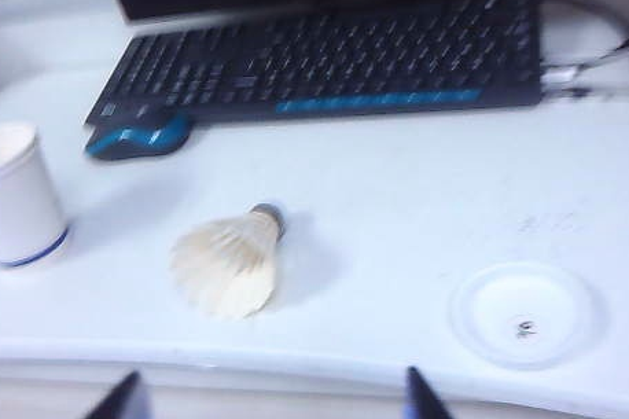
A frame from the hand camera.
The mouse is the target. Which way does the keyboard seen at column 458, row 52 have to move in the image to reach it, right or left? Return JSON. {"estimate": "left"}
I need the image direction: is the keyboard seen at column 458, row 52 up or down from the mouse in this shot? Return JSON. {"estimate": "up"}
